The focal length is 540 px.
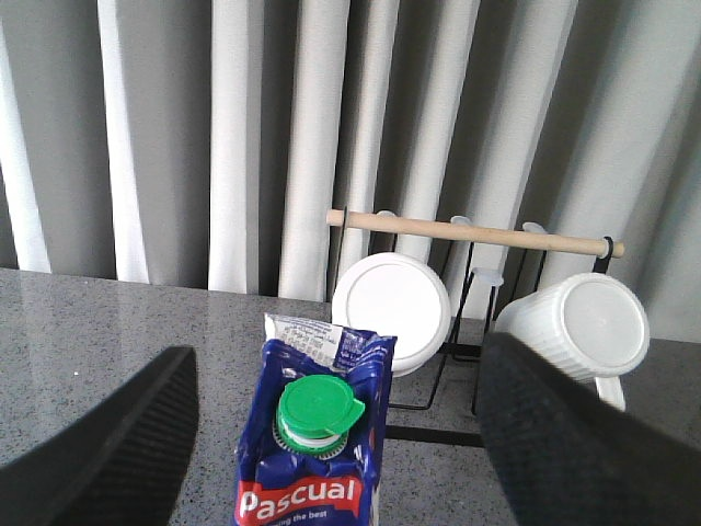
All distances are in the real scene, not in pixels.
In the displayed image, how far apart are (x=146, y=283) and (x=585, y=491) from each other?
2.072ft

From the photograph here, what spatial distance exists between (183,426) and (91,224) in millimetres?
604

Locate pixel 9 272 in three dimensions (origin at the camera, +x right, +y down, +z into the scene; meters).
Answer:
(-0.400, 0.039, 0.633)

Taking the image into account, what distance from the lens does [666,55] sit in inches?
19.30

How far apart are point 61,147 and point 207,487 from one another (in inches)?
15.24

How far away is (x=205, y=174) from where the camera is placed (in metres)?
0.618

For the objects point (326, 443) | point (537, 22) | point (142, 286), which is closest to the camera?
point (326, 443)

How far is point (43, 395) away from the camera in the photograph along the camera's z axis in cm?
46.9

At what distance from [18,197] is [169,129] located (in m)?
0.185

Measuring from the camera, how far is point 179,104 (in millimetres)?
565

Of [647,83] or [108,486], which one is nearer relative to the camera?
[108,486]

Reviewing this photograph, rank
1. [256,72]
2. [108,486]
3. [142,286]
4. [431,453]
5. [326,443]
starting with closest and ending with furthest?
1. [108,486]
2. [326,443]
3. [431,453]
4. [256,72]
5. [142,286]

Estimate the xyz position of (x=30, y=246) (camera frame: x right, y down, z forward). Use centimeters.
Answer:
(-36.7, 0.8, 61.9)

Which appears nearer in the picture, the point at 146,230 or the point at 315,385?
the point at 315,385

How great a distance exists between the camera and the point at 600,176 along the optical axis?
0.557m

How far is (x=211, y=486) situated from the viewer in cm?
40.7

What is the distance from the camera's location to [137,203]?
582mm

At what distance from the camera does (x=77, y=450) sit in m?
0.073

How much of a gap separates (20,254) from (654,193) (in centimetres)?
73.2

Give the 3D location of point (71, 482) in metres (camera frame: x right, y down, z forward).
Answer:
(-0.034, 0.030, 0.067)

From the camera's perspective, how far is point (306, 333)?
9.92 inches

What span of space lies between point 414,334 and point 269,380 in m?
0.174

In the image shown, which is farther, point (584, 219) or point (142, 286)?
point (142, 286)
